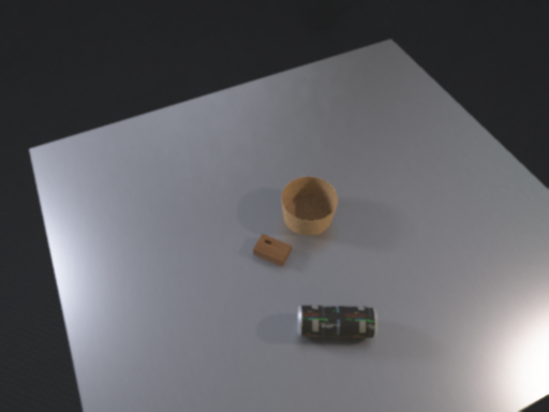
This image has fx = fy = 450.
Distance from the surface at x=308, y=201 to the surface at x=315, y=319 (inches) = 11.4
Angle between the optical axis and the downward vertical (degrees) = 36
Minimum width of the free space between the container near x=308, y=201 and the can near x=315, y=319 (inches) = 6.3
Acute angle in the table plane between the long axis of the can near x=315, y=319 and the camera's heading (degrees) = 88
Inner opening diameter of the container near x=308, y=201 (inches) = 4.3
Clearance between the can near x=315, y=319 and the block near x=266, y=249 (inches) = 3.8
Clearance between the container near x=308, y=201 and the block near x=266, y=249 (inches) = 1.6
